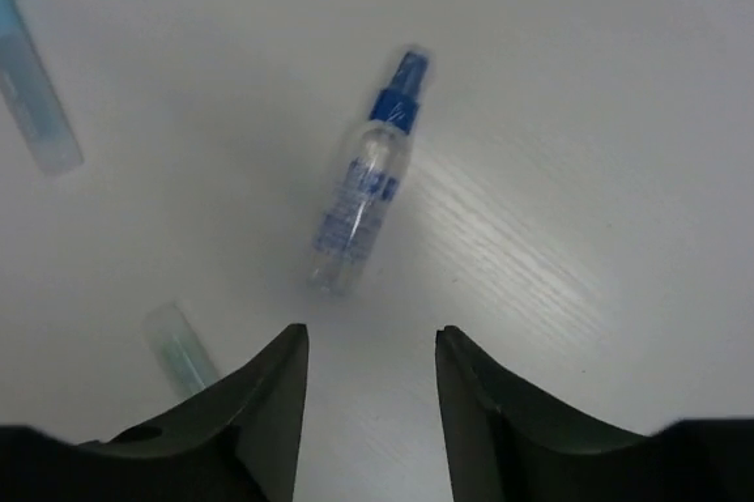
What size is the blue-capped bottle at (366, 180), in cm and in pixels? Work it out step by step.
Actual size: about 13.4 cm
Opposite edges: (330, 290), (411, 48)
Size in the image = sqrt((411 - 330)^2 + (290 - 48)^2) = 255 px
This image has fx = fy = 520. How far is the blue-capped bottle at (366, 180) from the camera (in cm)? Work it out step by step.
Depth = focal length * actual size / size in the image = 520 * 13.4 / 255 = 27.3 cm
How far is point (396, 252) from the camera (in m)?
0.28
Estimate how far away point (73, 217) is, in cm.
28.6
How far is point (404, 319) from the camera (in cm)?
28.8
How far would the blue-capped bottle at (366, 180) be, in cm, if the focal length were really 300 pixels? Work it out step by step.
Depth = focal length * actual size / size in the image = 300 * 13.4 / 255 = 15.8 cm
